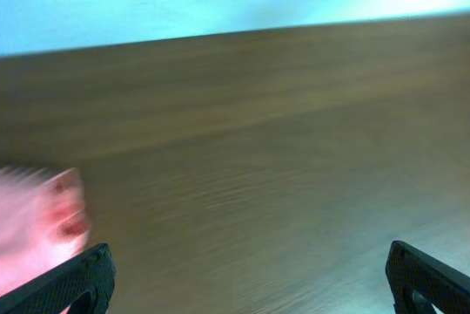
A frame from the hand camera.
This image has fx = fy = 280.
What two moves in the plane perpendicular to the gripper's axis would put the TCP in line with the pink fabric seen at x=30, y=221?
8.3 inches left, 3.9 inches down
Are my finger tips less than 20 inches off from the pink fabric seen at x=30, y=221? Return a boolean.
true
